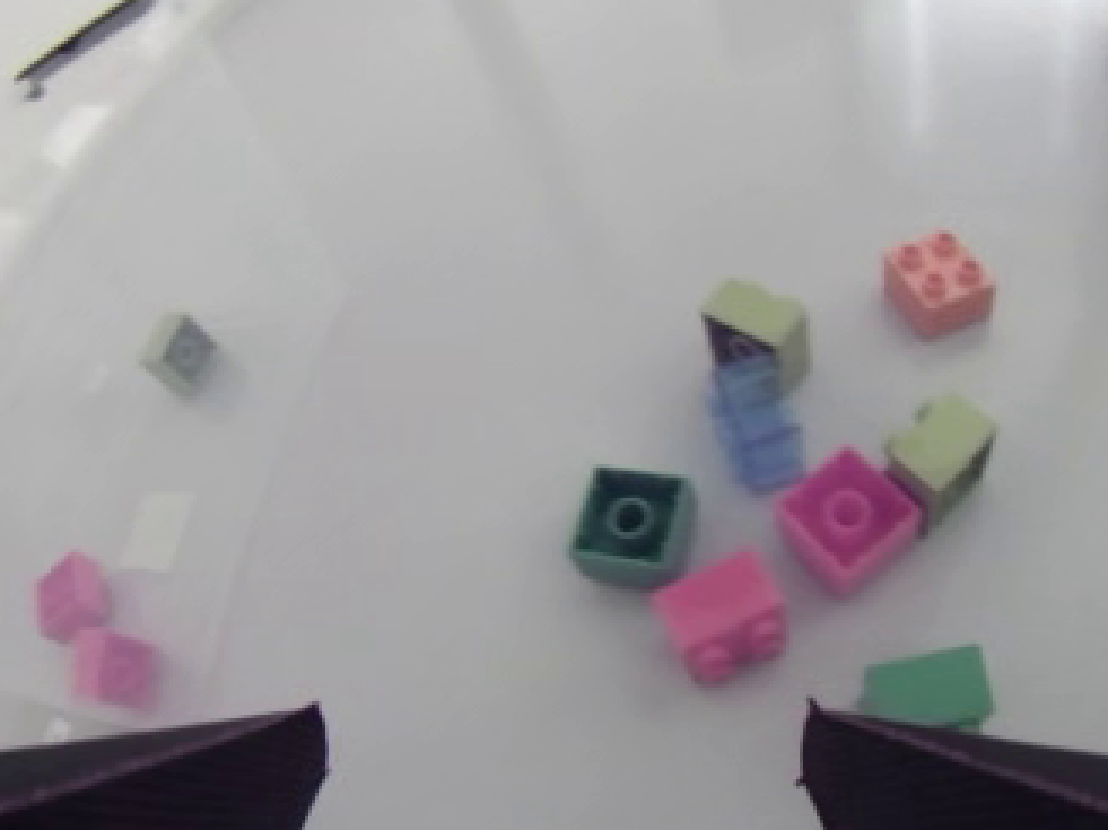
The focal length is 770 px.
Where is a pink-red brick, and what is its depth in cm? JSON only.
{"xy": [720, 611], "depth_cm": 20.1}
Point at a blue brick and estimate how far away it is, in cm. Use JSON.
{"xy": [753, 418], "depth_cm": 22.5}
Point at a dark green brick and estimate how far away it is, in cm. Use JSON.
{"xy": [635, 523], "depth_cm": 24.2}
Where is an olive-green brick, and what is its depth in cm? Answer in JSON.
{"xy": [760, 333], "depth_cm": 23.7}
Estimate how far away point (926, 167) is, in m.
0.289
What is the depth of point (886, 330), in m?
0.259
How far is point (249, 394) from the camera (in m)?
0.319
